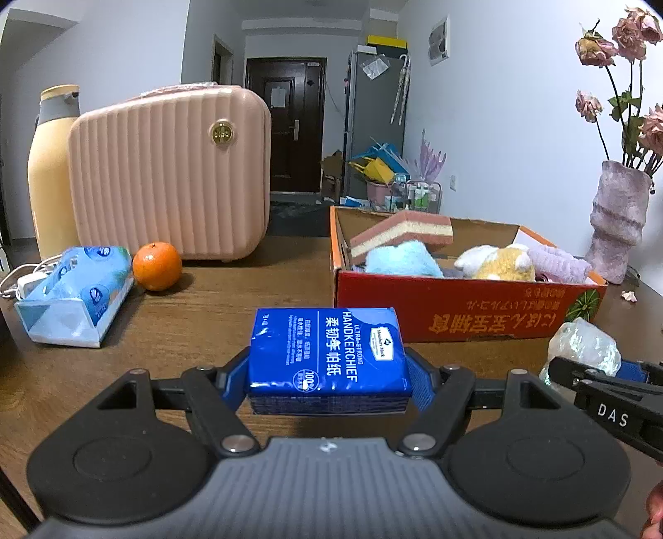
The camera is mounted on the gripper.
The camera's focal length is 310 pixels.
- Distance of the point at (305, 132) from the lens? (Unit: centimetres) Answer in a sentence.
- Its depth is about 427.9 cm.
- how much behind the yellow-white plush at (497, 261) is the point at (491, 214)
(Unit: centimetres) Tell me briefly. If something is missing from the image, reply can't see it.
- Looks like 102.3 cm.
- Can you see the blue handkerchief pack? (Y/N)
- Y
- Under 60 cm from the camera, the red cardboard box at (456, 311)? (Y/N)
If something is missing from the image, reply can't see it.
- Y
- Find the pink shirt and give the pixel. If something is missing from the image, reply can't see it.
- can't see it
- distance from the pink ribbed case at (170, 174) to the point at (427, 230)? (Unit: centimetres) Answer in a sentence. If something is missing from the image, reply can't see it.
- I'd say 31.3 cm.
